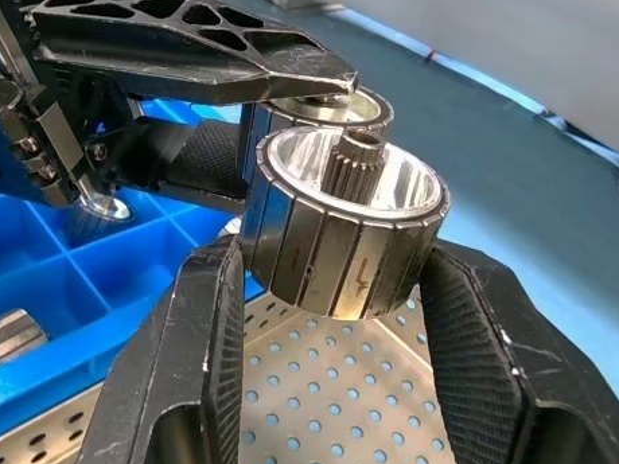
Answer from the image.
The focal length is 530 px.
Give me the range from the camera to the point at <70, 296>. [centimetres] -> Its depth is about 24.3 cm.
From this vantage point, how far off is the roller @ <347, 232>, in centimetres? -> The depth is 8.1 cm.
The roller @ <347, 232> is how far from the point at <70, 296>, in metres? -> About 0.202 m apart.
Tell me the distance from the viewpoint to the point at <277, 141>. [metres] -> Roughly 0.093 m from the viewpoint.
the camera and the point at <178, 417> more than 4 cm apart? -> Yes
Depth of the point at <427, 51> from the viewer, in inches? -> 25.5 in.
